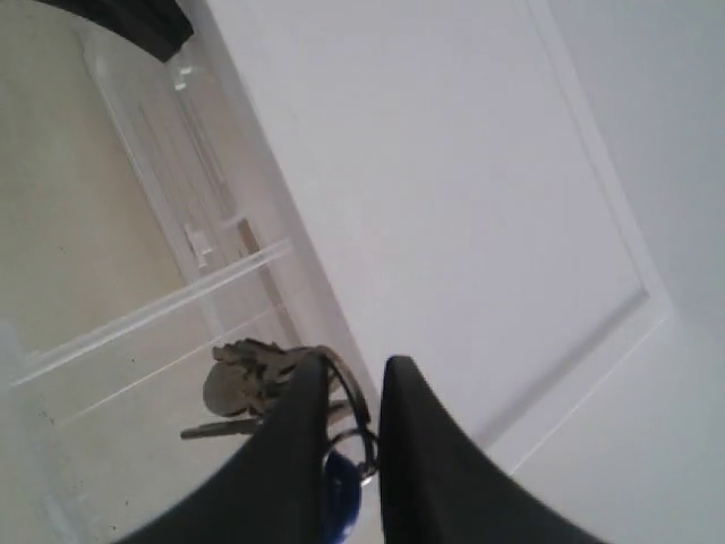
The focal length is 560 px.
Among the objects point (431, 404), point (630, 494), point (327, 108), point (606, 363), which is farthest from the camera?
point (630, 494)

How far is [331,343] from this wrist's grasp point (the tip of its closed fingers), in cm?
14.1

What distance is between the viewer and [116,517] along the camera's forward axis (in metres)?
0.385

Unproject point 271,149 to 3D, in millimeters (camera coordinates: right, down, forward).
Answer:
(-39, -43, 244)

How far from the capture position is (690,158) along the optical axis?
0.341 meters

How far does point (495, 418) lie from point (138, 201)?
315 millimetres

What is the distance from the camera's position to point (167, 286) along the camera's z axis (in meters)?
0.438

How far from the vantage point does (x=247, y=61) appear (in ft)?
0.807

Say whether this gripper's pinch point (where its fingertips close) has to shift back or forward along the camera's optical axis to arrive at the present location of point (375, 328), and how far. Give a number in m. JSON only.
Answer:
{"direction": "forward", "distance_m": 0.135}

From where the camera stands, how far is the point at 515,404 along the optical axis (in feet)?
0.955

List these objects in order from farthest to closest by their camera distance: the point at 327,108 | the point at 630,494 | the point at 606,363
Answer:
the point at 630,494
the point at 606,363
the point at 327,108

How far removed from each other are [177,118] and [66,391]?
0.208 metres

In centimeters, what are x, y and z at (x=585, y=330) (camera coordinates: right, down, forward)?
(13.4, 4.9, 33.4)

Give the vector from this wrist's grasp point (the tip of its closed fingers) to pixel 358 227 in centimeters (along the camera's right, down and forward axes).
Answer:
(0.0, -4.2, 14.1)

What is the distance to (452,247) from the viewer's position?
11.49 inches

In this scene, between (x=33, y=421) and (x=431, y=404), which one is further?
(x=33, y=421)

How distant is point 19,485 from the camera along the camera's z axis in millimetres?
359

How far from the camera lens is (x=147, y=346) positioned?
421mm

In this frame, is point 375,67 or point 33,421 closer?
point 375,67

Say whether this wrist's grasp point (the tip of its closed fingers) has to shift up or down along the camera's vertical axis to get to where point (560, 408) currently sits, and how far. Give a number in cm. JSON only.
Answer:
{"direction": "down", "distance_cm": 5.6}

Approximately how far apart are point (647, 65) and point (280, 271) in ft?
0.833

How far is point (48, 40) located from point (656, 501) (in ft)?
1.959

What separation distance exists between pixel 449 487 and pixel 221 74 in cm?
21.9

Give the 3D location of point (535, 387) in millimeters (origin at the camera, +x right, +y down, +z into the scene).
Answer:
(94, 75, 302)

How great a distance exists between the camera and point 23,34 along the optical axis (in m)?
0.421

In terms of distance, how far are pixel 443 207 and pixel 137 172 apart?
26.7 cm
